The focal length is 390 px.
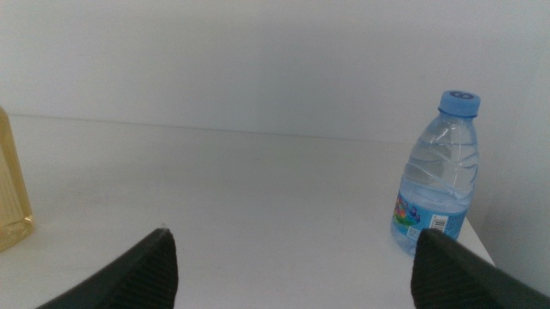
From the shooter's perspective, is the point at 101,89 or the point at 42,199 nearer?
the point at 42,199

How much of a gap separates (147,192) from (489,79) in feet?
1.70

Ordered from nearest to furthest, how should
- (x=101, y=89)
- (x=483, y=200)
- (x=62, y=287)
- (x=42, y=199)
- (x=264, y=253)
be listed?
(x=62, y=287) → (x=264, y=253) → (x=42, y=199) → (x=101, y=89) → (x=483, y=200)

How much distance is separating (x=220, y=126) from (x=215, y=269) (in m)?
0.32

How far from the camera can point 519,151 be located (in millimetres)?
607

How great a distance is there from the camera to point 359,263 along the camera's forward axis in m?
0.39

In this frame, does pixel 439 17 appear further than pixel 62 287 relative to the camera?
Yes

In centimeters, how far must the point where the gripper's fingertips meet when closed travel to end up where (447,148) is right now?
27.7

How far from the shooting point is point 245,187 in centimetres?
50.3

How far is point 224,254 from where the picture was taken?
1.262ft

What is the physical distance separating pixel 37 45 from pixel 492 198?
30.92 inches

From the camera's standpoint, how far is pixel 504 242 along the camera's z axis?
628mm

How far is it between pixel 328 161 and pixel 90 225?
33.3cm

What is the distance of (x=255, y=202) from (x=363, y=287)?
168 millimetres

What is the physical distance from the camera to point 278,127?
64.2 cm

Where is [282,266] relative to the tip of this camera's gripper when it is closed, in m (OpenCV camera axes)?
(0.005, 0.074, 0.256)

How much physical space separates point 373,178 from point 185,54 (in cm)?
33.5

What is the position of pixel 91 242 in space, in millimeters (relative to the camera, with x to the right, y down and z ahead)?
(-177, 85, 388)

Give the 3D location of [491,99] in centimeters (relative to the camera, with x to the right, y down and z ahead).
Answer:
(34.4, -8.9, 60.2)

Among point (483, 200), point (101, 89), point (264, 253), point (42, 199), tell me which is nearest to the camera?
point (264, 253)

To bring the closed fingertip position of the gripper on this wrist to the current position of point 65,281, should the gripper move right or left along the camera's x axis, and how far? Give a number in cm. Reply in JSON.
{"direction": "left", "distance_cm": 18.5}

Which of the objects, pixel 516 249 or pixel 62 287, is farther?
pixel 516 249

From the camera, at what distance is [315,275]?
36.7 centimetres

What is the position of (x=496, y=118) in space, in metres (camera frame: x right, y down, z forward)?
(0.359, -0.060, 0.616)

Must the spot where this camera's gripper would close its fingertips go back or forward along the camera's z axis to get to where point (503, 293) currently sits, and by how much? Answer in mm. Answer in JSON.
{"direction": "back", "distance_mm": 40}

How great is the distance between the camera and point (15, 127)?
24.34 inches

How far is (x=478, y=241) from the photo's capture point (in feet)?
1.38
